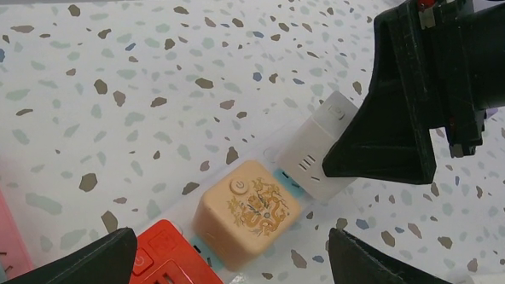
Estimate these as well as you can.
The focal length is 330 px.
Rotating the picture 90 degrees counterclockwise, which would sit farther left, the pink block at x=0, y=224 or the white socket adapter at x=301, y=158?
the white socket adapter
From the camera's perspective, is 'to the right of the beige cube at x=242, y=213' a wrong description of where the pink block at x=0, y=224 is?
yes
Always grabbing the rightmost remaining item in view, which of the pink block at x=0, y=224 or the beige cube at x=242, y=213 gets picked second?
the pink block
